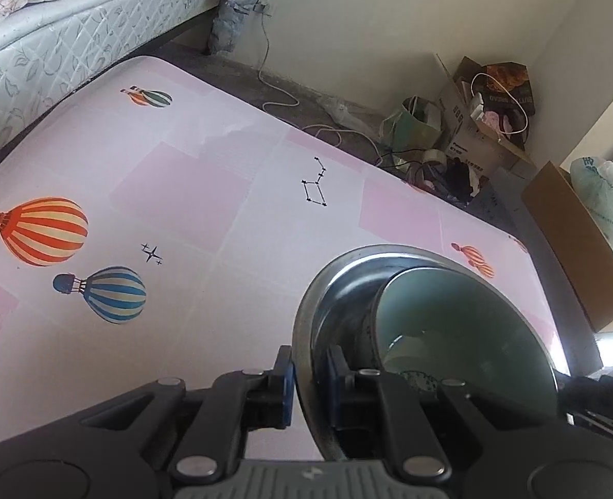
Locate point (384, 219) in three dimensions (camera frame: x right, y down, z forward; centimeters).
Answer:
(7.9, -3.1, 38.5)

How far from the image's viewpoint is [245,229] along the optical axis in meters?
0.302

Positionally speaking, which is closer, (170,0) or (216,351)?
(216,351)

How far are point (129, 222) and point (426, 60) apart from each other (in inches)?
62.72

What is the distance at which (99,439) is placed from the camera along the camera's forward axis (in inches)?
2.40

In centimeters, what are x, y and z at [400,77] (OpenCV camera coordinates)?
(41.1, -76.5, 154.6)

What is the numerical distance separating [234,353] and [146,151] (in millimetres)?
197

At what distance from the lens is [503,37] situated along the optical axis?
51.74 inches

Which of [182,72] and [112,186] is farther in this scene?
[182,72]

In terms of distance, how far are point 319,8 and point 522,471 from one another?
1.701m

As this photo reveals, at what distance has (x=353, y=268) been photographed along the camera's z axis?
18.5 cm

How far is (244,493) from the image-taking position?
0.170ft

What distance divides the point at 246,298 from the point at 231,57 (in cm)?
160.6

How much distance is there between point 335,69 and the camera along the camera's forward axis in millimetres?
1566

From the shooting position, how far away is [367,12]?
137.2cm

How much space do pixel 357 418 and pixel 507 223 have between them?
88.0 cm

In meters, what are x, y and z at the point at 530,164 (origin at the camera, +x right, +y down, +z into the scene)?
(0.823, -0.322, 1.221)

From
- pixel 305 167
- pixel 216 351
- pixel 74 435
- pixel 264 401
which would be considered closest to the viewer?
pixel 74 435

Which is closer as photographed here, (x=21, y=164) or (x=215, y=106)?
(x=21, y=164)

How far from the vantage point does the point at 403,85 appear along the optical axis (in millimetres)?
1567

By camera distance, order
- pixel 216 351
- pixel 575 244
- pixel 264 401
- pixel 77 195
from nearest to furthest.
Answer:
pixel 264 401, pixel 216 351, pixel 77 195, pixel 575 244

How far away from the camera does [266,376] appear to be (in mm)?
104

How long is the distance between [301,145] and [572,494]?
41.4cm
